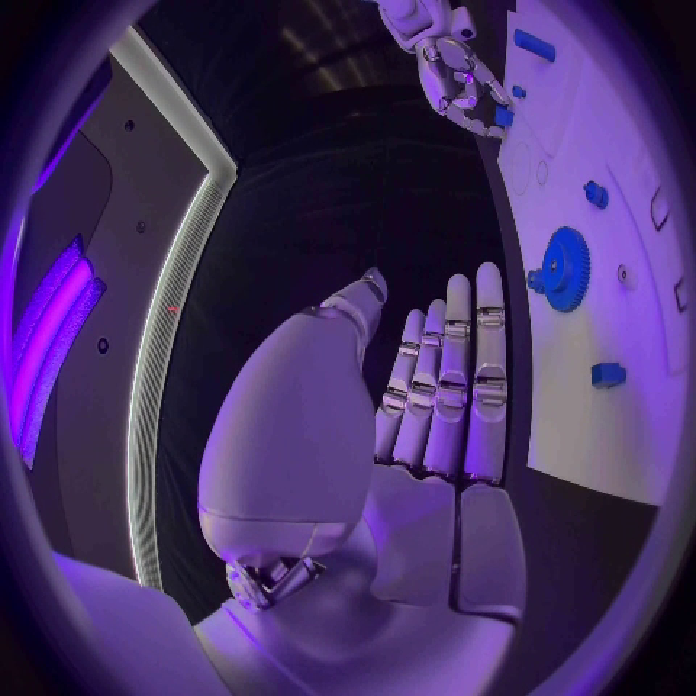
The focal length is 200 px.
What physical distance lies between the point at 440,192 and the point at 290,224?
712 mm

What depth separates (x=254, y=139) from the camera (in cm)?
118.4

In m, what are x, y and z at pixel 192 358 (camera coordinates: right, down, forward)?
(-0.865, 0.048, 0.873)

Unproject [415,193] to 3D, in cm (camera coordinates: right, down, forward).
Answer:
(27.4, -51.9, 70.1)

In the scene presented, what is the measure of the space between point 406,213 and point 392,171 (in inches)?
10.01

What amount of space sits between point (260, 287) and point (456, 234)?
0.842m

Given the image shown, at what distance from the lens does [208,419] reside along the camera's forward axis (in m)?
0.763

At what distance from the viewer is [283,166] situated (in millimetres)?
1095

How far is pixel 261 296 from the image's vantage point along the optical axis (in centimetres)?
83.0

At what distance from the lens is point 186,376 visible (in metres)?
0.857

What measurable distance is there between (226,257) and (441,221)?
1127mm

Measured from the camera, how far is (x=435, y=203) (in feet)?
2.160

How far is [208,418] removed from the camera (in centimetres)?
76.4

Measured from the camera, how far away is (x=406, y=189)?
721mm

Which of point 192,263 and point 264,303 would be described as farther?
point 192,263

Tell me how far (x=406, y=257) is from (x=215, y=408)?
3.128 ft

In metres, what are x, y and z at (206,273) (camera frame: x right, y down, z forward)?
(-0.899, -0.375, 1.007)

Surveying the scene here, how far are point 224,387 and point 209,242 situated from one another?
899mm

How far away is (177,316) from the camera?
37.98 inches

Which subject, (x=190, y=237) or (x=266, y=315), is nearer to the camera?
(x=266, y=315)

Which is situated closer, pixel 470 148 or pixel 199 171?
pixel 470 148
